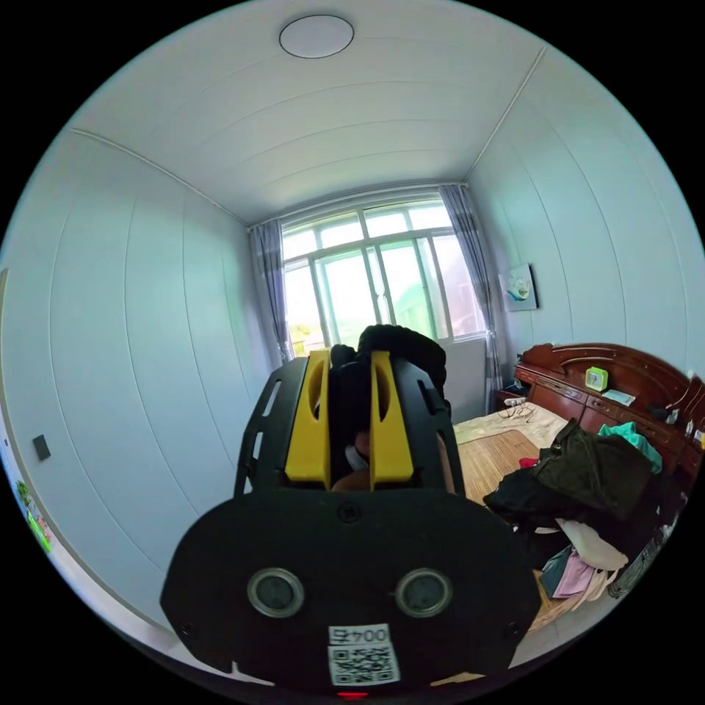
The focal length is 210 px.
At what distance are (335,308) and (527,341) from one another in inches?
143.32

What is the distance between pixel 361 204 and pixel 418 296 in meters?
2.180

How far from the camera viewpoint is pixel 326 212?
3480 mm

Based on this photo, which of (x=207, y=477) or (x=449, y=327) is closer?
(x=207, y=477)

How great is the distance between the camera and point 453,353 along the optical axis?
3606mm

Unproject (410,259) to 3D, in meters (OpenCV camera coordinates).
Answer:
(1.099, -1.913, 3.594)

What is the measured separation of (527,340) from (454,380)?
1.594 metres

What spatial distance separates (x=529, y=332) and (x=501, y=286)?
1.068m

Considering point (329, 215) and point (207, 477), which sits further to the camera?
point (329, 215)

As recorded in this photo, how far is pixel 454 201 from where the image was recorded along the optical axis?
3.214m

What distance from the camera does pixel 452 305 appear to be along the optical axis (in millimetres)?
3615

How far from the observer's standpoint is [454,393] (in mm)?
3674

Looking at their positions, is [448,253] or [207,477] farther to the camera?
[448,253]

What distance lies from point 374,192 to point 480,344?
3.654 m

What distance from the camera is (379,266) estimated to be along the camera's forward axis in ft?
11.918

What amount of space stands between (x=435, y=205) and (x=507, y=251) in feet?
5.802

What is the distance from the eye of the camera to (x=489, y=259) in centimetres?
334.8

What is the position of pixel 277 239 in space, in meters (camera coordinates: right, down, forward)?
(-1.463, -2.313, 3.444)

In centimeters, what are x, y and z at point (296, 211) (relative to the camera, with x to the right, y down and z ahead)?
(-114.3, -294.5, 341.0)

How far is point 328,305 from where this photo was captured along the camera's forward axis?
3.757m

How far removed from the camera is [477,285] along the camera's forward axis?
11.177ft
